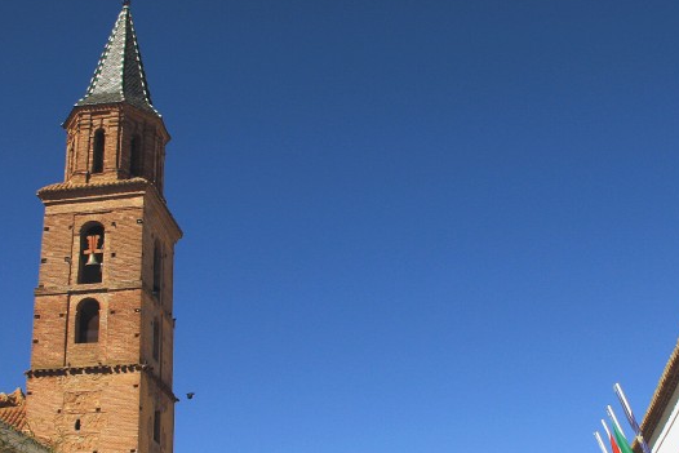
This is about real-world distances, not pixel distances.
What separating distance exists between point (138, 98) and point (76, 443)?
13.1 meters

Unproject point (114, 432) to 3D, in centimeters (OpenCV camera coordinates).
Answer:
(-715, 661, 3413)

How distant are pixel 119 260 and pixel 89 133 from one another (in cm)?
544

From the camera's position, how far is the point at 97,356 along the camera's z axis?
116 ft

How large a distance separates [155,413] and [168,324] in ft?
13.0

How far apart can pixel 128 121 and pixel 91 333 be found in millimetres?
8079

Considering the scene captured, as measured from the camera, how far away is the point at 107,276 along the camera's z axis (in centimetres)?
3647

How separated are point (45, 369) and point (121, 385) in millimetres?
2711

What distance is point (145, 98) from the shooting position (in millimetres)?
40500

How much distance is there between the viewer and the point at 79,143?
3931 cm

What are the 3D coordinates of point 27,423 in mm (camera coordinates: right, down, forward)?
(-10159, 6500, 35355)

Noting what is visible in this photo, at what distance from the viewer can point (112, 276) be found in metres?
36.4

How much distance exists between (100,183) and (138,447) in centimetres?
951

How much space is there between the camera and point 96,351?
35464 millimetres

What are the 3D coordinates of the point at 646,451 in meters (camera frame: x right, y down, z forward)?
(4.15, 3.05, 13.80)

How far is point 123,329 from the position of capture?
35.4 meters

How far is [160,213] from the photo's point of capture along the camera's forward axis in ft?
129

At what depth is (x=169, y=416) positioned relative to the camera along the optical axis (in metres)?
37.6
